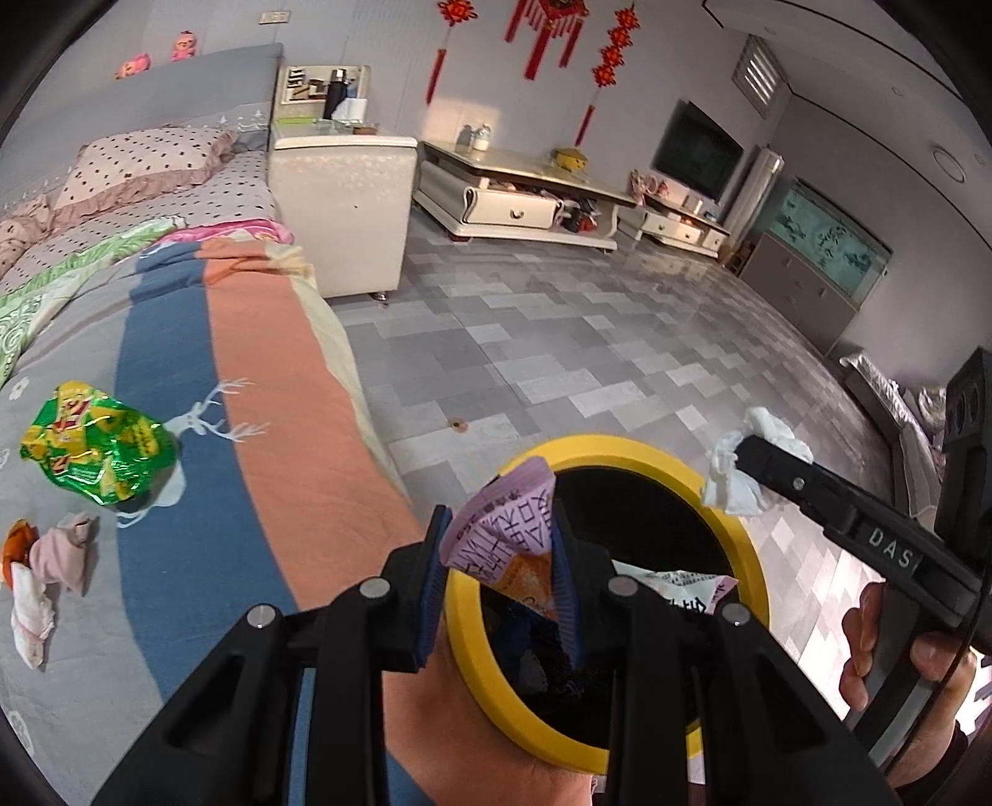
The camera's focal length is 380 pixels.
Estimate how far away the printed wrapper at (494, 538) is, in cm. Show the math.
Real size ≈ 3.0 cm
Edges: (442, 538), (550, 538)
Size in the image = 550 − 442 = 108 px
Depth = focal length × real size / size in the image = 380 × 3.0 / 108 = 10.6 cm
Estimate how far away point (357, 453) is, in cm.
29.0
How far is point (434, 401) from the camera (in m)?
1.051
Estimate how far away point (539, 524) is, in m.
0.101
